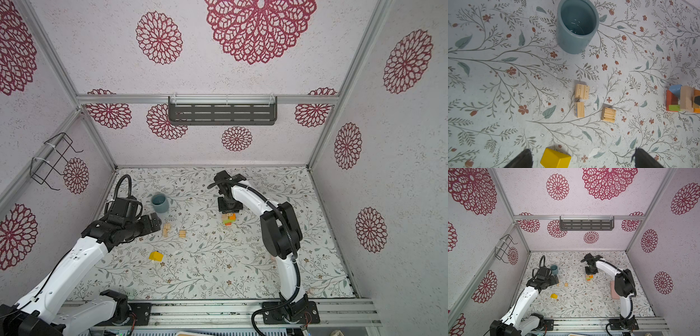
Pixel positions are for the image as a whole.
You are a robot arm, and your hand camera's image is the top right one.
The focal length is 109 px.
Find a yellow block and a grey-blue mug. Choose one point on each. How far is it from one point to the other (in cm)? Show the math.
Yellow block: at (555, 160), depth ≈ 20.6 cm
Grey-blue mug: at (577, 24), depth ≈ 25.2 cm
Difference in the image plane ≈ 26.9 cm
Depth difference = 25.2 - 20.6 = 4.6 cm
Distance = √(difference in the image plane² + depth difference²) = √(26.9² + 4.6²) = 27.3 cm
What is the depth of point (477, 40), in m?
0.208
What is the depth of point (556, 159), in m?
0.206
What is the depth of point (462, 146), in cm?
18.8
